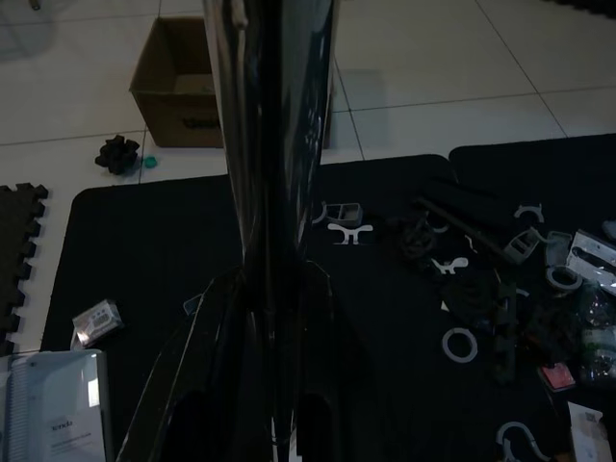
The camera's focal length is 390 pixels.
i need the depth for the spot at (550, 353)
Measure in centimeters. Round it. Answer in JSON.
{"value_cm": 75}
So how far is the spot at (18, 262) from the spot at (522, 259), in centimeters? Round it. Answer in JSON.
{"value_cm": 107}
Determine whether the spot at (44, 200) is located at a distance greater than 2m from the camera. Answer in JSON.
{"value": false}
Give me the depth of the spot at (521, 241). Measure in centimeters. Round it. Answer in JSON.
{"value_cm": 84}
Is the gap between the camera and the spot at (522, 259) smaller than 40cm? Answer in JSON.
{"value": false}
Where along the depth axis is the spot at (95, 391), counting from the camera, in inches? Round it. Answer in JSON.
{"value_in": 27}
